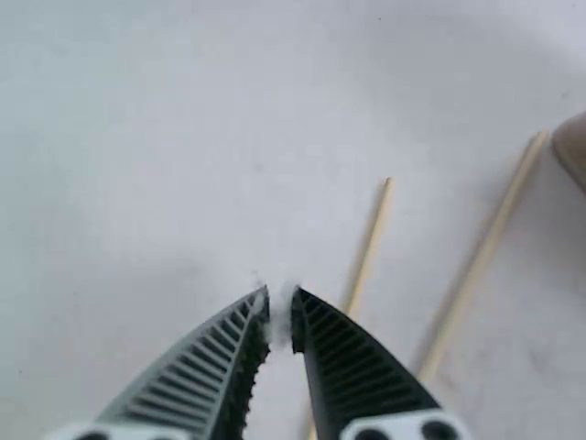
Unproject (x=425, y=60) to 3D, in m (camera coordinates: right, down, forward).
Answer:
(0.074, -0.081, 0.218)

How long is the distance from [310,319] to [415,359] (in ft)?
0.290

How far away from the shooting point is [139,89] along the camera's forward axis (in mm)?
221

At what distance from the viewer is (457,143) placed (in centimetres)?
20.7

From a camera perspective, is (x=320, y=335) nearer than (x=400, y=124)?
Yes

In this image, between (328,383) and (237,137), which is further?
(237,137)

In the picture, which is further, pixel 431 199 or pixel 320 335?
pixel 431 199

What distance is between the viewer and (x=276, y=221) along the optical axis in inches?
7.88

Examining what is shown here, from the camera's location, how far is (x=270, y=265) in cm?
19.5

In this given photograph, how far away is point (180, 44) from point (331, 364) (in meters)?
0.193

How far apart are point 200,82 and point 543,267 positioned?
0.623ft

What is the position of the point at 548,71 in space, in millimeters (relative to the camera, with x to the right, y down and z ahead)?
(136, -74, 214)

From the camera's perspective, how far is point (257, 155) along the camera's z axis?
20.9 cm

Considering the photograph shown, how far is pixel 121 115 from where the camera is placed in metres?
0.218

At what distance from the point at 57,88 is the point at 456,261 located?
0.730 feet

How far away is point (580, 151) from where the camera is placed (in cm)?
18.8

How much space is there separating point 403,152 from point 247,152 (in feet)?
0.254

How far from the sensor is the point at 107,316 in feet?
0.634

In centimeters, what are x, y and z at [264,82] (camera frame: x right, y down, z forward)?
(-1.0, -7.0, 21.9)

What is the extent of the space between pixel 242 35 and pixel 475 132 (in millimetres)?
132

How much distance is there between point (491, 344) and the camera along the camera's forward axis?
0.185 meters
